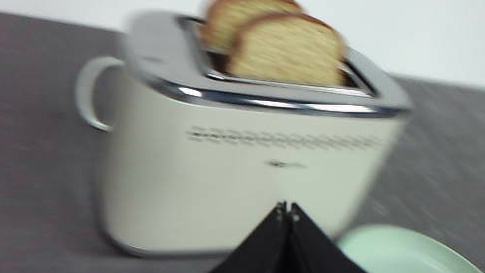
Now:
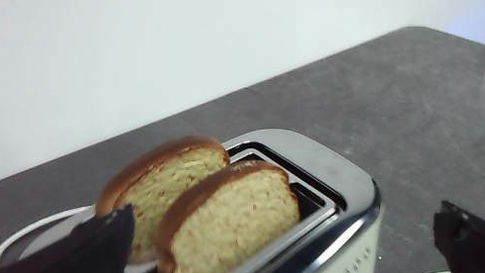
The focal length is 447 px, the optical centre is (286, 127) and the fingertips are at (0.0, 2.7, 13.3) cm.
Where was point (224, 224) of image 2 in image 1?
[285, 49]
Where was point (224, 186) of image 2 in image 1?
[298, 19]
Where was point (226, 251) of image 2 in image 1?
[276, 73]
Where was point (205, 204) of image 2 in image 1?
[280, 23]
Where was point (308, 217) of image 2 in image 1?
[343, 86]
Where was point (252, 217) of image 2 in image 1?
[305, 61]
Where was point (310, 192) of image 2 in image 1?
[353, 79]
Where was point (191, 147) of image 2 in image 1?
out of view
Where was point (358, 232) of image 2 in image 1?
[373, 114]
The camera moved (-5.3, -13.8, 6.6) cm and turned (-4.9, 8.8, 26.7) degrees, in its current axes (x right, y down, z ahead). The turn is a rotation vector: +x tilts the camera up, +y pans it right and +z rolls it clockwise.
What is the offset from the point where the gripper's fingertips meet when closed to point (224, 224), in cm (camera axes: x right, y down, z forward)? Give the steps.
In image 1: (285, 49)
Lens distortion: small
Corrected for the turn = (285, 49) rotated by (4.9, -8.8, -26.7) degrees = (172, 34)
Shift in y = 34 - 224 = -190 px
Pixels from centre = 34 - 127 = -93 px
Depth = (focal length * move down - pixels from centre * move ahead) / shift = (447 * (-13.8) - (-93) * 6.6) / (-190) = (-6168.6 - (-613.8)) / (-190) = -5554.8 / (-190) = 29.2 cm
Right of the camera = (x - centre x) * depth / focal length = (224 - 286) * 29.2 / 447 = -4.1 cm
Down from the camera = (y - centre y) * depth / focal length = (224 - 127) * 29.2 / 447 = 6.3 cm
From the fingertips = (right, down, depth) - fingertips = (-4.1, 6.3, 29.2) - (0.0, 2.7, 13.3) = (-4.1, 3.6, 15.9) cm
Between the fingers? no
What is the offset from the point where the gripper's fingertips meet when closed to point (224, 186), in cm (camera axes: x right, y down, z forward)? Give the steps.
In image 1: (298, 19)
Lens distortion: small
Corrected for the turn = (298, 19) rotated by (4.9, -8.8, -26.7) degrees = (170, -1)
Shift in y = -1 - 186 = -187 px
Pixels from centre = -1 - 127 = -128 px
Depth = (focal length * move down - pixels from centre * move ahead) / shift = (447 * (-13.8) - (-128) * 6.6) / (-187) = (-6168.6 - (-844.8)) / (-187) = -5323.8 / (-187) = 28.5 cm
Right of the camera = (x - centre x) * depth / focal length = (224 - 286) * 28.5 / 447 = -4.0 cm
Down from the camera = (y - centre y) * depth / focal length = (186 - 127) * 28.5 / 447 = 3.8 cm
From the fingertips = (right, down, depth) - fingertips = (-4.0, 3.8, 28.5) - (0.0, 2.7, 13.3) = (-4.0, 1.1, 15.2) cm
Between the fingers? no
